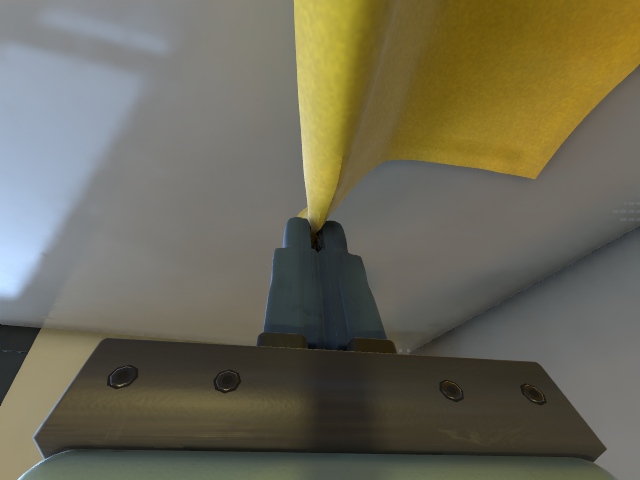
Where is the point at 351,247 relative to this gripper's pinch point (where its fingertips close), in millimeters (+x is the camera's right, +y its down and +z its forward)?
(37, 6, 176)

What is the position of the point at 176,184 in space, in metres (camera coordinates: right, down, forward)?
(-0.116, -0.045, 0.256)

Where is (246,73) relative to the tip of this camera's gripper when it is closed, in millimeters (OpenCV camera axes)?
(-38, -98, 28)

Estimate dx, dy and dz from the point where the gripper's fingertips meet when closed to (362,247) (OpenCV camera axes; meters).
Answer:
(0.048, 0.006, 0.175)

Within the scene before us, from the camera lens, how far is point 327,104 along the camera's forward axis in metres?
0.095

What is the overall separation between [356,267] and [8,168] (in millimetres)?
292

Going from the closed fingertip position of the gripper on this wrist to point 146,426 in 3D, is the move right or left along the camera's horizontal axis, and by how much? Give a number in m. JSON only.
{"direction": "left", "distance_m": 0.022}

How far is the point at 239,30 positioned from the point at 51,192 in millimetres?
221

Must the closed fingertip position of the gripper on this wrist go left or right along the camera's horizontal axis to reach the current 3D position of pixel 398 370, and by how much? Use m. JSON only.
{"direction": "right", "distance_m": 0.020}

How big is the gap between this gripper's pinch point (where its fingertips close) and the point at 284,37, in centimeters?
11.0

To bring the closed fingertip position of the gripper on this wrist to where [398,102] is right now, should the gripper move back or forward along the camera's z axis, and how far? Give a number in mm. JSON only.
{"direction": "forward", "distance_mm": 22}

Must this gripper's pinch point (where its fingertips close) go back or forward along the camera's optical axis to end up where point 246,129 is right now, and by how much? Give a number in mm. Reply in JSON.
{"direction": "forward", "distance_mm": 59}

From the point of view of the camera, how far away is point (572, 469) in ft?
0.171

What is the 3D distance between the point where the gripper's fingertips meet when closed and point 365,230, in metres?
0.159

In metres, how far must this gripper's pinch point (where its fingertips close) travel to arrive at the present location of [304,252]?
0.034

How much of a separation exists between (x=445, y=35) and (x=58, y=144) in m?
0.260

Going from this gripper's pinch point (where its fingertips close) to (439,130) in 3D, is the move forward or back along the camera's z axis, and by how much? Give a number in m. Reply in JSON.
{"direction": "forward", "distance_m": 0.054}

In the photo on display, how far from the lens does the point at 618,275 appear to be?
0.307 m

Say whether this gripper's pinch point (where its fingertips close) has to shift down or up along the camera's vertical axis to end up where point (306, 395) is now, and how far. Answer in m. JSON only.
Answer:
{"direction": "down", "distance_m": 0.026}

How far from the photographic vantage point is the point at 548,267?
14.13 inches
